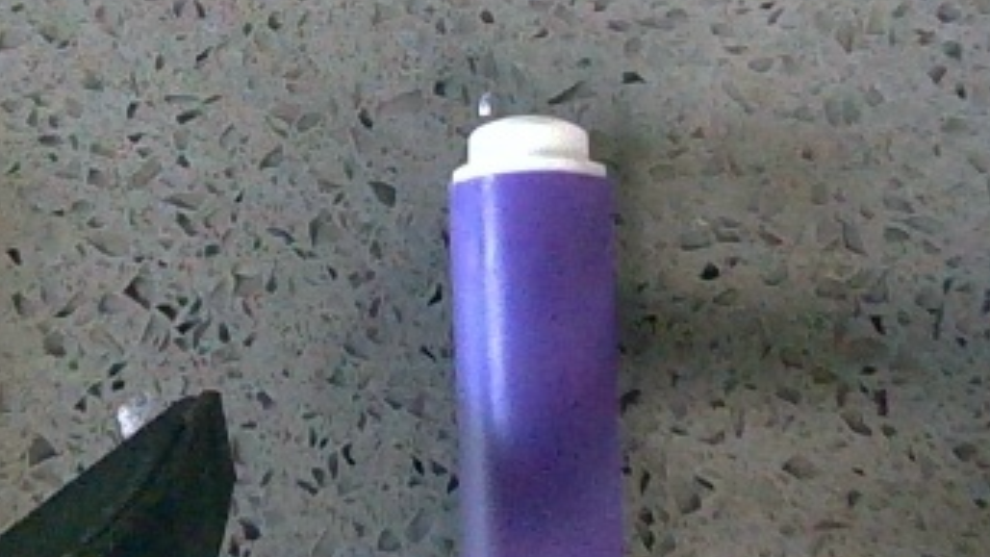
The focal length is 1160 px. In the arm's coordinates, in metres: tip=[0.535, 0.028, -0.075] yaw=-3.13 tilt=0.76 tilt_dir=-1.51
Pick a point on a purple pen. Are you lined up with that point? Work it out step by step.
Purple pen: pixel (532, 206)
Going straight down, the gripper lands at: (668, 448)
Offset right in the picture ~ -0.014 m
Offset up in the picture ~ 0.021 m
Picture right, in the arm's axes = (cos(yaw), sin(yaw)) = (cos(-3.13), sin(-3.13)) = (-1.000, -0.012)
Picture up, in the arm's axes = (-sin(yaw), cos(yaw)) = (0.012, -1.000)
Move = offset right * picture right + offset up * picture up = -0.014 * (-1.000, -0.012) + 0.021 * (0.012, -1.000) = (0.014, -0.021) m
Target = tip + move = (0.535, 0.028) + (0.014, -0.021) = (0.549, 0.007) m
Distance to move = sqrt(0.014**2 + (-0.021)**2) = 0.025 m
Lined up (within 0.02 m)? 0.025 >= 0.02, so no
